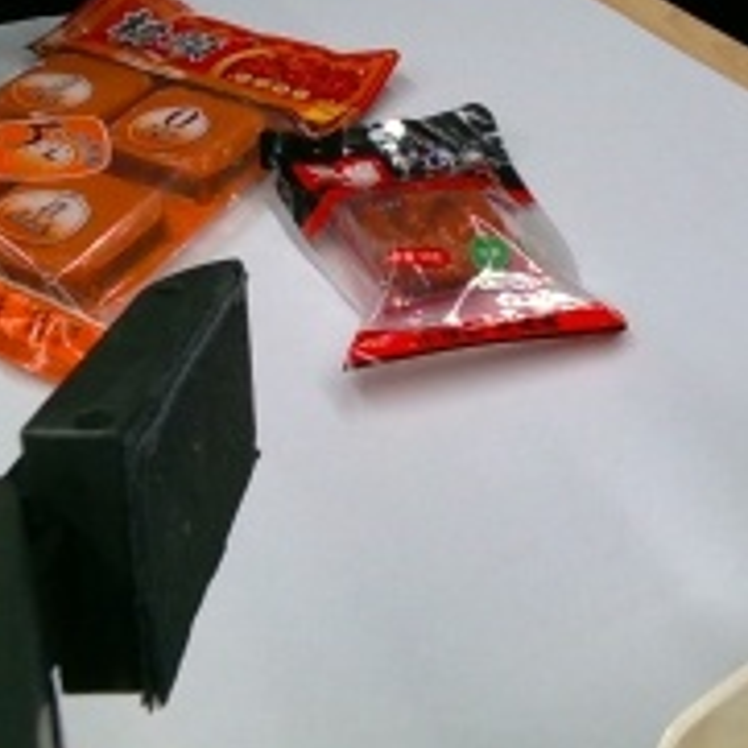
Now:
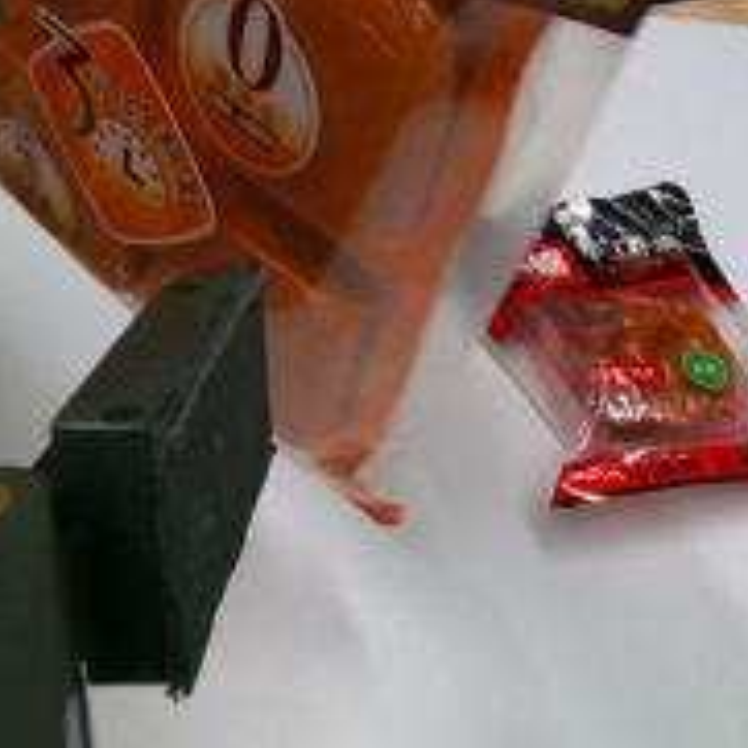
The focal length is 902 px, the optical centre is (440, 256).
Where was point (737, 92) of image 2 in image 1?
[536, 26]
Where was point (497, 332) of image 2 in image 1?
[308, 229]
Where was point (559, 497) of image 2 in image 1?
[351, 362]
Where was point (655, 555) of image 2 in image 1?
[447, 409]
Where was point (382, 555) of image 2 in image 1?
hidden
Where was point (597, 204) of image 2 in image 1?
[409, 124]
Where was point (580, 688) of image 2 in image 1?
[378, 519]
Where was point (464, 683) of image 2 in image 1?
[273, 526]
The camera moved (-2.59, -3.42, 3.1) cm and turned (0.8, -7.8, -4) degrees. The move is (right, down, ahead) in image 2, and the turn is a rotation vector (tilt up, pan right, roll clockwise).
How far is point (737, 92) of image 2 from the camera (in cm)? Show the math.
Match in image 1: (536, 26)
Lens distortion: small
Corrected for the turn = (536, 26) rotated by (-0.8, 7.8, 4) degrees = (678, 45)
Disparity in x = 678 - 737 = -59 px
Pixels from centre = 678 - 440 = 238 px
Depth = (focal length · move right - pixels from centre · move ahead) / disparity = (902 · (-2.59) - 238 · 3.1) / (-59) = (-2336.18 - 737.8) / (-59) = -3073.98 / (-59) = 52.1 cm
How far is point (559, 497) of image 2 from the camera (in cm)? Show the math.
Match in image 1: (351, 362)
Lens distortion: small
Corrected for the turn = (351, 362) rotated by (-0.8, 7.8, 4) degrees = (466, 372)
Disparity in y = 372 - 497 = -125 px
Pixels from centre = 372 - 256 = 116 px
Depth = (focal length · move down - pixels from centre · move ahead) / disparity = (902 · (-3.42) - 116 · 3.1) / (-125) = (-3084.84 - 359.6) / (-125) = -3444.44 / (-125) = 27.6 cm
